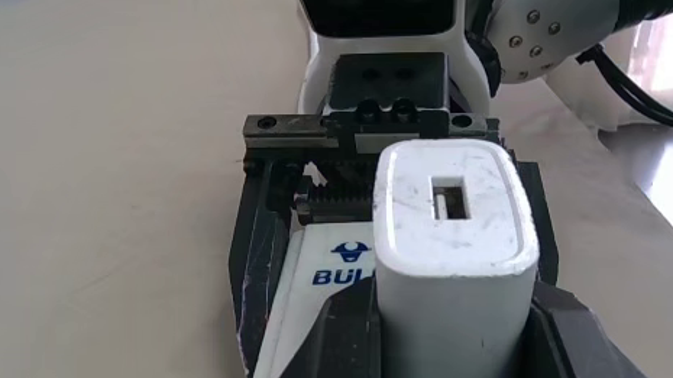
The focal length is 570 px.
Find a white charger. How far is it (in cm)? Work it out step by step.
Position in the image: (455, 238)
Opposite edges: (379, 308), (528, 303)
Apparent span = √((528 - 379)² + (308 - 303)²) = 149 px
True span ≈ 2.1 cm
Distance from the camera = focal length × true span / apparent span = 570 × 2.1 / 149 = 8.0 cm
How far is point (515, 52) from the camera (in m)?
0.240
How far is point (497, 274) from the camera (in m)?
0.075
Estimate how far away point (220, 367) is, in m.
0.171
